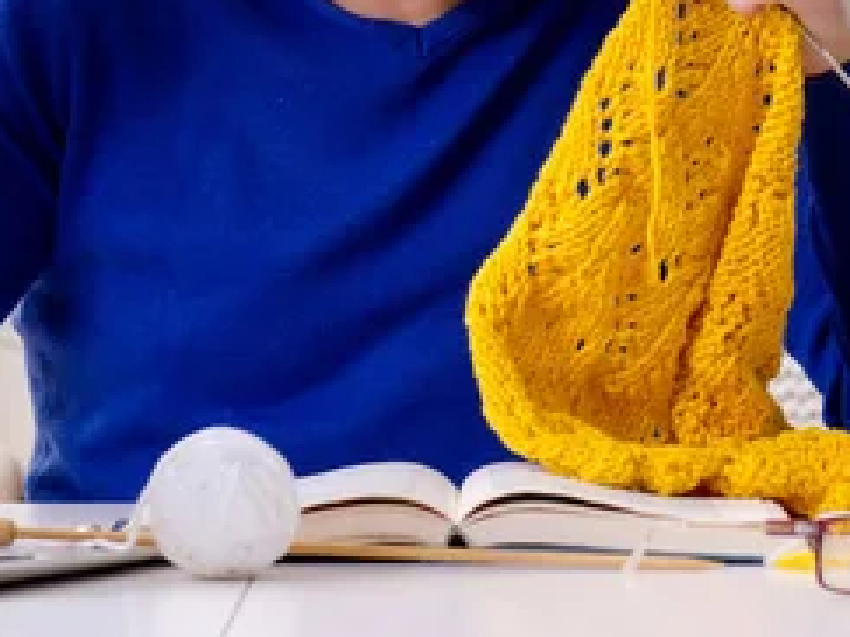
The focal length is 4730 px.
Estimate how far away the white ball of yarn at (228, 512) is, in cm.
220.4
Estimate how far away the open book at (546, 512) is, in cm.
230.4
